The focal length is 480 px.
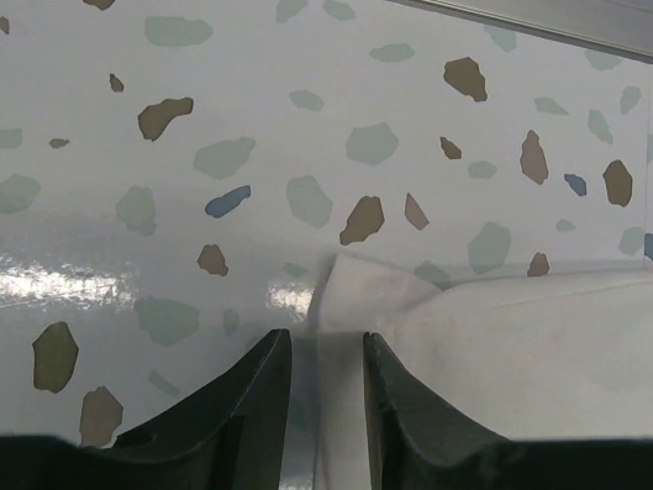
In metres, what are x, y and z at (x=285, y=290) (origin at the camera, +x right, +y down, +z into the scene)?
(-0.013, 0.015, 0.162)

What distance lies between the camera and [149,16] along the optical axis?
0.161 metres

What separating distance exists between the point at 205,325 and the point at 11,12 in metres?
0.112

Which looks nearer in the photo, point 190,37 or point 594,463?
point 594,463

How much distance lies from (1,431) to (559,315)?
191mm

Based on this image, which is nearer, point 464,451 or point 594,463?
point 594,463

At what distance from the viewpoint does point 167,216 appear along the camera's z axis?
156mm

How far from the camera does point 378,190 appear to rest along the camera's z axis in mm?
171

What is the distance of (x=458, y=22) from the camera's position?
183 mm

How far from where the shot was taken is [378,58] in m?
0.176

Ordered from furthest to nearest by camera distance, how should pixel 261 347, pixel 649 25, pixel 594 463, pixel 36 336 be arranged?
1. pixel 649 25
2. pixel 36 336
3. pixel 261 347
4. pixel 594 463

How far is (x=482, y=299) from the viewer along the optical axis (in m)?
0.174

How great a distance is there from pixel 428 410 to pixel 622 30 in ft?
0.708

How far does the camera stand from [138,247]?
154 mm

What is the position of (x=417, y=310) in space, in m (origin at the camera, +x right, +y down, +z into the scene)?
(0.032, 0.023, 0.168)

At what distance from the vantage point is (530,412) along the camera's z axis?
0.573 ft

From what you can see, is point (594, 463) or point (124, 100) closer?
point (594, 463)

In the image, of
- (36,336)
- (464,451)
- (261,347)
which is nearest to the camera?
(464,451)

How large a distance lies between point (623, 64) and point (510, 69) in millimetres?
55

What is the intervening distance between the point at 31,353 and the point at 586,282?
0.196 metres

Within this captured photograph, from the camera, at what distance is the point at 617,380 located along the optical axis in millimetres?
184

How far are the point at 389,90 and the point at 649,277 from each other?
5.21 inches

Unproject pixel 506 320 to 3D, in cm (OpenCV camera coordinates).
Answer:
(6.8, 2.8, 17.6)
